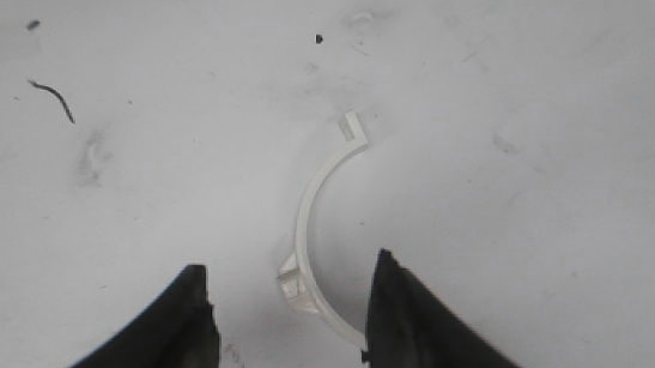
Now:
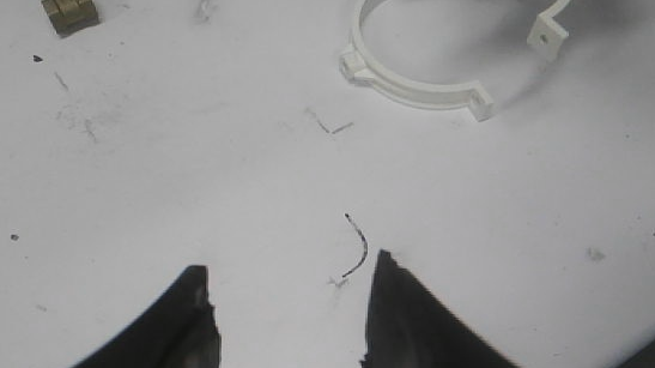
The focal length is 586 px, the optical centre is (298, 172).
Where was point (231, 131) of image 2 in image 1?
out of view
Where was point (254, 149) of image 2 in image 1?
out of view
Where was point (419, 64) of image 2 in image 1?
hidden
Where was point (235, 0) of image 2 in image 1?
[138, 143]
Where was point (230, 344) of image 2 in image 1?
out of view
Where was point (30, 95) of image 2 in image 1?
out of view
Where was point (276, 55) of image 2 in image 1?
[191, 250]
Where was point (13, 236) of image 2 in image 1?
out of view
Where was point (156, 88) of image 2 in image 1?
[21, 302]
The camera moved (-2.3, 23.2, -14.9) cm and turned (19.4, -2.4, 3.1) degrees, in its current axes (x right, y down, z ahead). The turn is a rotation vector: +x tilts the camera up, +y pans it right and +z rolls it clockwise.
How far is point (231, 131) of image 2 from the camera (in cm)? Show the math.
Match in image 1: out of view, so can't triangulate
Estimated depth ≈ 39.9 cm
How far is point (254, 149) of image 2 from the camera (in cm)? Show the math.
Match in image 1: out of view, so can't triangulate
Estimated depth ≈ 39.1 cm
